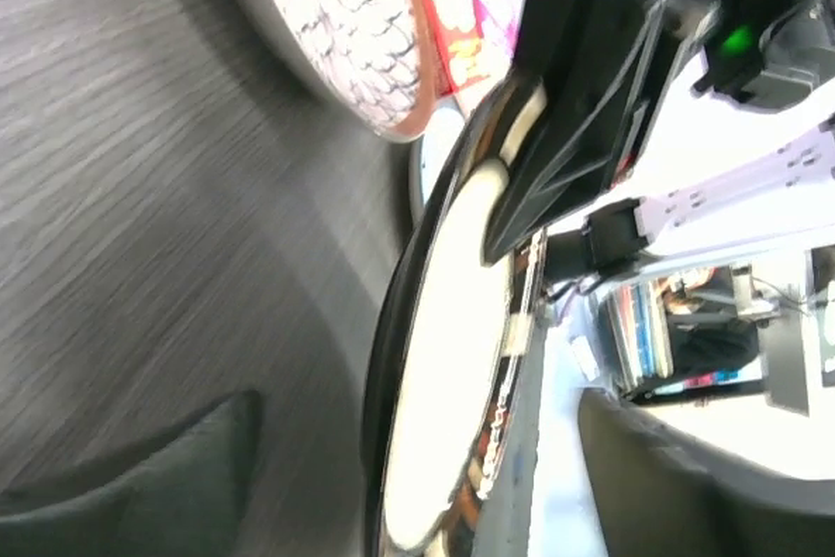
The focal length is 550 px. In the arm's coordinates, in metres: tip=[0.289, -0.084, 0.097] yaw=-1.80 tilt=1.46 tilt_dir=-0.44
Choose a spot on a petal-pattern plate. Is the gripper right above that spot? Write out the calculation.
Petal-pattern plate: at (359, 54)
Where the gripper would land: (410, 402)
Error right in the picture ≈ 0.057 m, after correcting for the viewing angle (in raw pixels, the point is left of the landing spot)
Error up in the picture ≈ 0.252 m
Picture right, in the arm's axes = (cos(yaw), sin(yaw)) = (cos(-1.80), sin(-1.80)) = (-0.227, -0.974)
Picture up, in the arm's axes = (-sin(yaw), cos(yaw)) = (0.974, -0.227)
Move = error right × picture right + error up × picture up = 0.057 × (-0.227, -0.974) + 0.252 × (0.974, -0.227) = (0.233, -0.113) m
New position = tip + move = (0.289, -0.084) + (0.233, -0.113) = (0.522, -0.197) m
Length of the move = √(0.233² + (-0.113)²) = 0.259 m
Lined up (within 0.02 m)? 0.259 ≥ 0.02, so no
